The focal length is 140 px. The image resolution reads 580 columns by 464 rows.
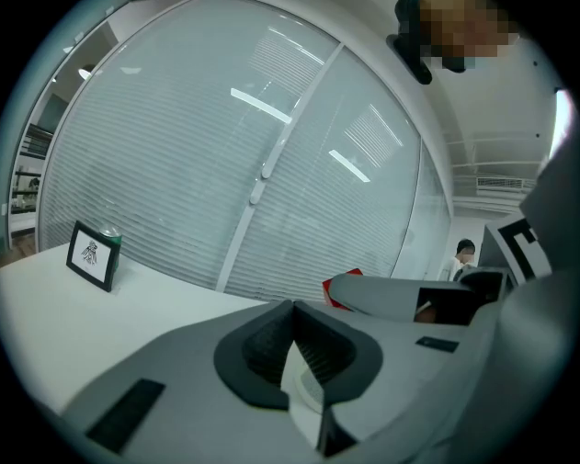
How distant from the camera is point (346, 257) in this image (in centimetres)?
62.8

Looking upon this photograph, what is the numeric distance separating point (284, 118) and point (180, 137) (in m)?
0.360

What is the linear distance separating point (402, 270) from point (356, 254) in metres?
0.636

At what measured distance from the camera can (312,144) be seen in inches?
18.88

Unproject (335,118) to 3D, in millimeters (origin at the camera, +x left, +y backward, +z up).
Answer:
(-200, -498, 504)

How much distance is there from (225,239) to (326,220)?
387mm

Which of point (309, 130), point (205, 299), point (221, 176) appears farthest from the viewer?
point (309, 130)

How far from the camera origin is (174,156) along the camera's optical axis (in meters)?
0.319

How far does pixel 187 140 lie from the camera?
0.324m

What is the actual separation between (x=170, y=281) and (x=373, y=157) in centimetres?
98.8

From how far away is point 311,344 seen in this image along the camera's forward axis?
0.256 ft

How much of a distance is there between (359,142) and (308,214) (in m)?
0.461

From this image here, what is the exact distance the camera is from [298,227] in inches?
20.13

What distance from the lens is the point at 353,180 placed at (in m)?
0.579

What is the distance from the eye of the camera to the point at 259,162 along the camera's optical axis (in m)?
0.425

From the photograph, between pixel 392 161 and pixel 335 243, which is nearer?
pixel 335 243

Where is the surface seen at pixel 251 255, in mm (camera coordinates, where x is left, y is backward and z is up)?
(132, -462, -82)

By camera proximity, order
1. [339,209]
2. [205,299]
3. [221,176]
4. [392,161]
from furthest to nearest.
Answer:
[392,161] → [339,209] → [221,176] → [205,299]

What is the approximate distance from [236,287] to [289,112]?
0.671 m

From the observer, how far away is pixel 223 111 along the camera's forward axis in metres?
0.345

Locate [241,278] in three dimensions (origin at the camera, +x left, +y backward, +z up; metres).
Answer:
(0.170, -0.458, -0.165)

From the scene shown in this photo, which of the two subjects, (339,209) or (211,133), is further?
(339,209)

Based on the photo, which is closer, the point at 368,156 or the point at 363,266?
the point at 368,156
